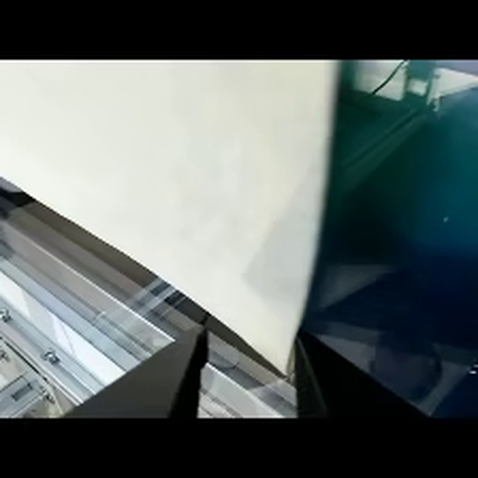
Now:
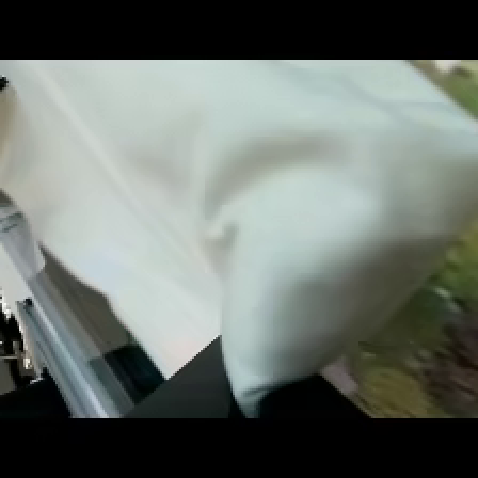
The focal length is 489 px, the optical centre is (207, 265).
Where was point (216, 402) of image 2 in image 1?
on the gripper
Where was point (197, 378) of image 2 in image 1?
on the gripper
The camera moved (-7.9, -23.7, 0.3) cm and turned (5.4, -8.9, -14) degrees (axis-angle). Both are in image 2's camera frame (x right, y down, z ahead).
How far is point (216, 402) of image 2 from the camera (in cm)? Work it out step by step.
Same point in image 1: it moves with the camera, so can't triangulate
Estimated depth ≈ 11.3 cm
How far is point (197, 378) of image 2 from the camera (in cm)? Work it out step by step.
Same point in image 1: it moves with the camera, so can't triangulate
Estimated depth ≈ 12.1 cm
